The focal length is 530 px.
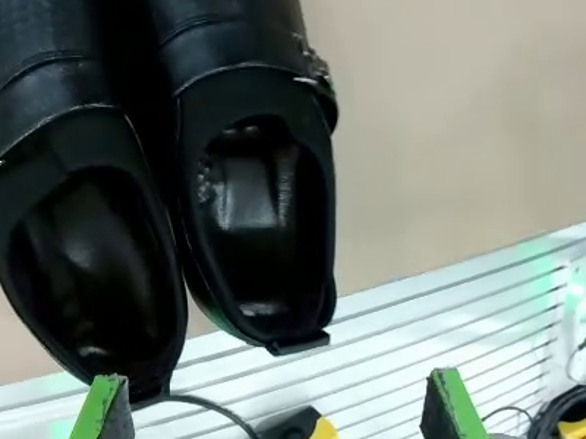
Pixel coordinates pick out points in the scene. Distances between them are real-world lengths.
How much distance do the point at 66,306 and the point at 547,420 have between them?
0.782 metres

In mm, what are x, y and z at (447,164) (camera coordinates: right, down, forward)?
(102, -37, 340)

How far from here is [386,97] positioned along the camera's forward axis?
30.8 centimetres

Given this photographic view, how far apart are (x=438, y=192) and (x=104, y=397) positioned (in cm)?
27.4

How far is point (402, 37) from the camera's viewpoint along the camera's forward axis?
0.982 ft

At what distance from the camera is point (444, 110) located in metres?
0.327

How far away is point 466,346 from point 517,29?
0.404m

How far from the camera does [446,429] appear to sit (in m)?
0.117

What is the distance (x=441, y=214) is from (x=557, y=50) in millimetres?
156

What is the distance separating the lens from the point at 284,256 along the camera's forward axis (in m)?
0.222

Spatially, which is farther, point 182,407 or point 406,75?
point 182,407

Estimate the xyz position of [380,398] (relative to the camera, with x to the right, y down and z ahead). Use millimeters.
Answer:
(101, 206, 584)

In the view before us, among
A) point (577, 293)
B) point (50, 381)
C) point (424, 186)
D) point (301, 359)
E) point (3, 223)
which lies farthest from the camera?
point (577, 293)

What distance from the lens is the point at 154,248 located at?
189 mm

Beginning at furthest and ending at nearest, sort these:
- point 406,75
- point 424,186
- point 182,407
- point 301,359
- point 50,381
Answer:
point 301,359, point 182,407, point 50,381, point 424,186, point 406,75

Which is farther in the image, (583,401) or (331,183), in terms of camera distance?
(583,401)

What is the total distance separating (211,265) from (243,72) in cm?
7.4

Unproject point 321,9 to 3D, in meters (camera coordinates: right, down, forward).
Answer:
(0.016, -0.115, 0.277)

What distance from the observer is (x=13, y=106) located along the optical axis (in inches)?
6.40

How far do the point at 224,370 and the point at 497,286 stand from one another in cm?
33.5

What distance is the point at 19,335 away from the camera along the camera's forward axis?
0.875 ft

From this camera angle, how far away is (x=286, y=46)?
0.635 ft

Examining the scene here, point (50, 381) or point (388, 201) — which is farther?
point (50, 381)
